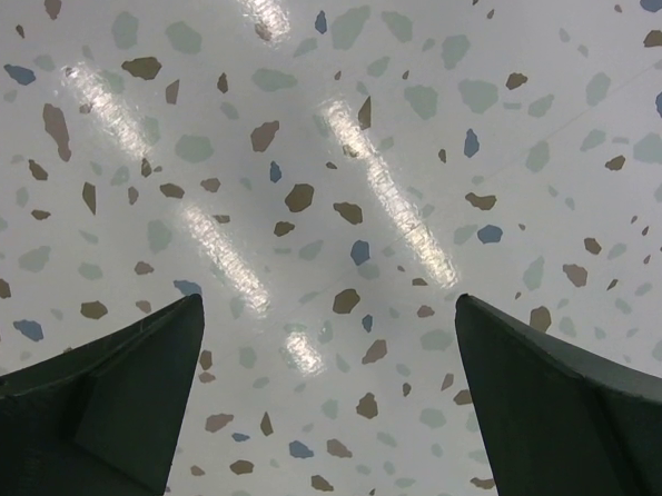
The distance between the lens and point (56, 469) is 70 millimeters.
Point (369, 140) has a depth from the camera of 254 millimeters.
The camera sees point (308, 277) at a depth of 271 millimeters.
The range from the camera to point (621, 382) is 75 millimeters.
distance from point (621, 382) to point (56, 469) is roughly 96 millimeters
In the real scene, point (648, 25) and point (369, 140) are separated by 171 millimeters, point to point.
